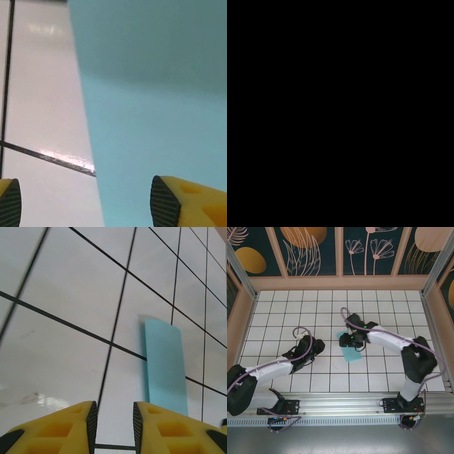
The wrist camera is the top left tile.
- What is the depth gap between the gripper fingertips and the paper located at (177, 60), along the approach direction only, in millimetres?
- 65 millimetres
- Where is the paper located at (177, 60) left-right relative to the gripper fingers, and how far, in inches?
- right 1.9 inches
